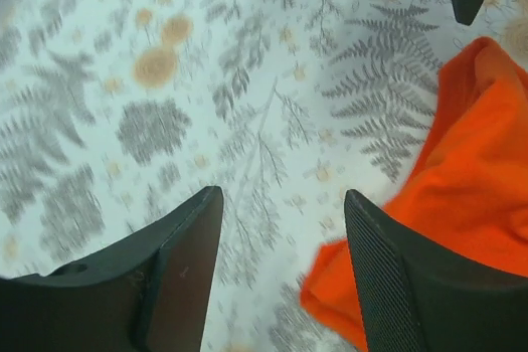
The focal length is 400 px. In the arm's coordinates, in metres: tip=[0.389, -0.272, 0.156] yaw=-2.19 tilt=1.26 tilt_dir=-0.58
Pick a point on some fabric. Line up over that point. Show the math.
Fabric: pixel (509, 185)
Spot straight below the gripper: (311, 247)
Offset right in the picture ≈ 0.117 m
Offset up in the picture ≈ 0.024 m
Picture right, in the arm's axes = (cos(yaw), sin(yaw)) = (cos(-2.19), sin(-2.19)) = (-0.580, -0.814)
Picture up, in the arm's axes = (-sin(yaw), cos(yaw)) = (0.814, -0.580)
Move = offset right · picture right + offset up · picture up = 0.117 · (-0.580, -0.814) + 0.024 · (0.814, -0.580) = (-0.048, -0.109) m
Goal = tip + move = (0.389, -0.272) + (-0.048, -0.109) = (0.341, -0.381) m
Distance to move = √((-0.048)² + (-0.109)²) = 0.119 m
Lined up before moving (within 0.02 m)? 0.119 ≥ 0.02, so no
